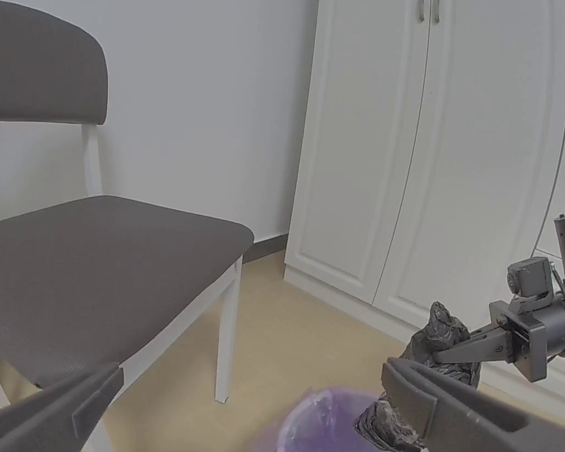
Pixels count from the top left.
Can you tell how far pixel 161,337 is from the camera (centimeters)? Estimated at 27.7cm.
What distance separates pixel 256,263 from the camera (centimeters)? Maybe 130.4cm.
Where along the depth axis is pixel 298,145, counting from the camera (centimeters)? Roughly 132.9cm.
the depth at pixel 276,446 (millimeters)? 301mm or so.
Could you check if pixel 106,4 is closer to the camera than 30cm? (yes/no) no
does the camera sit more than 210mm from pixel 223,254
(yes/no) yes
